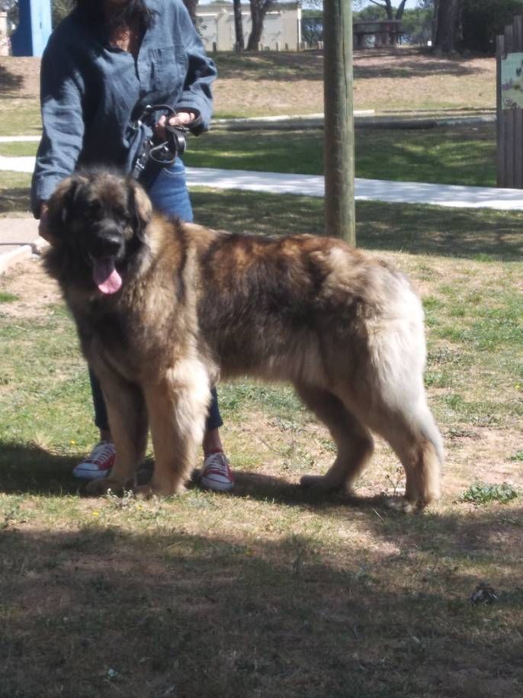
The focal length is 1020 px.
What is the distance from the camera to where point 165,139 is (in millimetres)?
5125

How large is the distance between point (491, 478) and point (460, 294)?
4.11m

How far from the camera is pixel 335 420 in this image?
5.38 m

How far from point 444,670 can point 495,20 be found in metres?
43.8

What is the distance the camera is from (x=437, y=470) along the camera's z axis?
499 cm

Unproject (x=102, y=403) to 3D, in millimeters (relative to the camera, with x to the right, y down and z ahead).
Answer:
(-846, 288, 5441)

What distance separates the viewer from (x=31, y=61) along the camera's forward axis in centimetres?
3566

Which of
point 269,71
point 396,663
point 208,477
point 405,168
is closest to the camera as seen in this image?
point 396,663

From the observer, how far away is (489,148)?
1900 cm

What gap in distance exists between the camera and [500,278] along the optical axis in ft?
32.7

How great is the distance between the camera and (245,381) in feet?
19.7

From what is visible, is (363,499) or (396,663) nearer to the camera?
(396,663)

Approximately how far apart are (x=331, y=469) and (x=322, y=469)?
0.34 m

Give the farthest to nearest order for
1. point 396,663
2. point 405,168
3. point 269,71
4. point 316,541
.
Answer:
point 269,71, point 405,168, point 316,541, point 396,663

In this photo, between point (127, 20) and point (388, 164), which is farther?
point (388, 164)

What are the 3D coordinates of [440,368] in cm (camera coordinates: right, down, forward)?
(130, 14, 742)

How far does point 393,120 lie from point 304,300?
19541 millimetres

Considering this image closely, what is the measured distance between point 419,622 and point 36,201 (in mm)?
2584

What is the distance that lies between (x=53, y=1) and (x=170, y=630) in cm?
5658

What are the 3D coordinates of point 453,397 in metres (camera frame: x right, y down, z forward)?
(1.27, 0.32, 6.79)

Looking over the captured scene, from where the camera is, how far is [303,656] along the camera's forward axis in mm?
3342

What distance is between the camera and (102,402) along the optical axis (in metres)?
5.44

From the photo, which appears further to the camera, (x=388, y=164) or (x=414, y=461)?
(x=388, y=164)
